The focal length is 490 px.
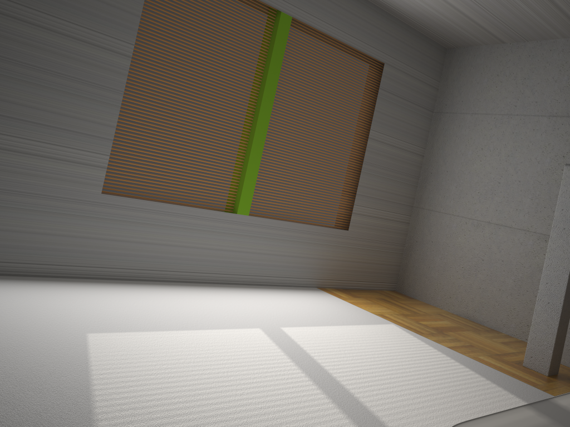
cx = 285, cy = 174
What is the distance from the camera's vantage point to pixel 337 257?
5.46 metres

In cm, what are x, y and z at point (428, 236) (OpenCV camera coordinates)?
(174, 76, 597)

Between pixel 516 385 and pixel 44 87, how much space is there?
391 cm

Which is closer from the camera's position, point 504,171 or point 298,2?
point 298,2

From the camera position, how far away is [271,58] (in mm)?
4580

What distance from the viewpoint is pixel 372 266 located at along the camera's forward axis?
19.2 ft

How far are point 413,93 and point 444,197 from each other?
4.26 ft

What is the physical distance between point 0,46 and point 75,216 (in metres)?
1.27

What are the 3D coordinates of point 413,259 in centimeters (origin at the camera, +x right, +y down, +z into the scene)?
(158, 106, 608)

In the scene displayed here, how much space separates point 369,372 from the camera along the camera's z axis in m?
3.09

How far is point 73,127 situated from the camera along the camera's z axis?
11.7 feet

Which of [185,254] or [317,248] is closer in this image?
[185,254]

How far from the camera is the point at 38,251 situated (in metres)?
3.53

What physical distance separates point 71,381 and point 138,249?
188 centimetres

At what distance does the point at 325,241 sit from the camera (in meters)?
5.33

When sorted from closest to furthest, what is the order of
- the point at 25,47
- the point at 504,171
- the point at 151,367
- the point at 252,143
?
the point at 151,367, the point at 25,47, the point at 252,143, the point at 504,171

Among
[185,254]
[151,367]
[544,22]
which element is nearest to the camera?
[151,367]

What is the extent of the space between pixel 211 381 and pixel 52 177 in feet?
6.43

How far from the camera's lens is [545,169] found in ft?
16.6

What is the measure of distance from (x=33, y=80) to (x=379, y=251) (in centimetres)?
414

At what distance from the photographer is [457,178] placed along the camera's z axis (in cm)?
581

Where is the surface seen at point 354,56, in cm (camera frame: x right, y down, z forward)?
(75, -127, 535)

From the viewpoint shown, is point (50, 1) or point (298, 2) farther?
point (298, 2)
